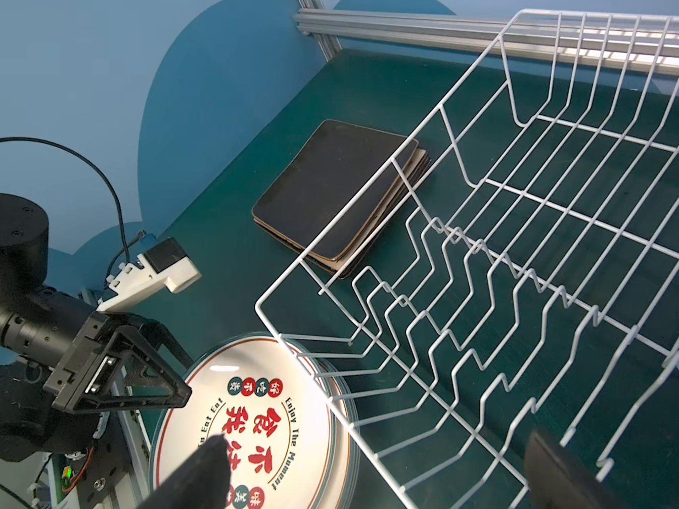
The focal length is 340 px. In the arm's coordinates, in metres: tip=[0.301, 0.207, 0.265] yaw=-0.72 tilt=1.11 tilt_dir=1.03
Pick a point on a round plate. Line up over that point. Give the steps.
Round plate: at (257, 402)
Spot straight below the gripper: (473, 500)
Error right in the image ≈ -0.219 m
Error up in the image ≈ 0.087 m
Image right, in the arm's axes = (cos(yaw), sin(yaw)) = (cos(-0.72), sin(-0.72)) = (0.752, -0.659)
Image up, in the arm's axes = (-sin(yaw), cos(yaw)) = (0.659, 0.752)
Move = error right × image right + error up × image up = -0.219 × (0.752, -0.659) + 0.087 × (0.659, 0.752) = (-0.107, 0.210) m
New position = tip + move = (0.301, 0.207) + (-0.107, 0.210) = (0.194, 0.417) m
Length of the move = √((-0.107)² + 0.210²) = 0.236 m
Lined up to begin with (within 0.02 m)? 0.236 ≥ 0.02, so no
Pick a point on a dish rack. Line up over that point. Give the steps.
Dish rack: at (604, 275)
Spot straight below the gripper: (473, 500)
Error right in the image ≈ 0.150 m
Error up in the image ≈ 0.161 m
Image right, in the arm's axes = (cos(yaw), sin(yaw)) = (cos(-0.72), sin(-0.72)) = (0.752, -0.659)
Image up, in the arm's axes = (-sin(yaw), cos(yaw)) = (0.659, 0.752)
Move = error right × image right + error up × image up = 0.150 × (0.752, -0.659) + 0.161 × (0.659, 0.752) = (0.219, 0.022) m
New position = tip + move = (0.301, 0.207) + (0.219, 0.022) = (0.520, 0.229) m
Length of the move = √(0.219² + 0.022²) = 0.220 m
Lined up to begin with (within 0.02 m)? 0.220 ≥ 0.02, so no
